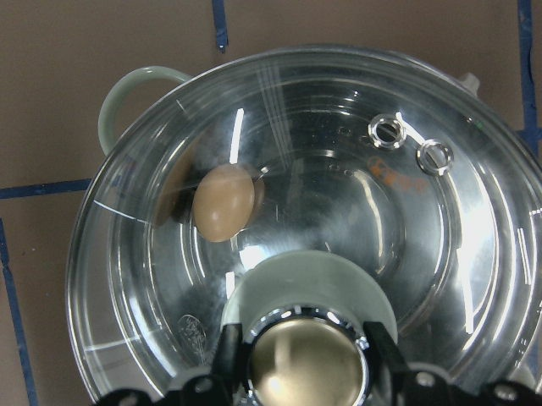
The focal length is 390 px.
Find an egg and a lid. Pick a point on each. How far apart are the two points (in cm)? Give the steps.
Egg: pixel (223, 205), depth ≈ 27.2 cm
Lid: pixel (303, 131), depth ≈ 26.0 cm
Difference in the image plane ≈ 7.3 cm
Depth difference = 27.2 − 26.0 = 1.2 cm
Distance = √(difference in the image plane² + depth difference²) = √(7.3² + 1.2²) = 7.4 cm
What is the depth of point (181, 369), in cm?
23.9
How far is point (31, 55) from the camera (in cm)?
35.1
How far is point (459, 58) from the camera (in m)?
0.313
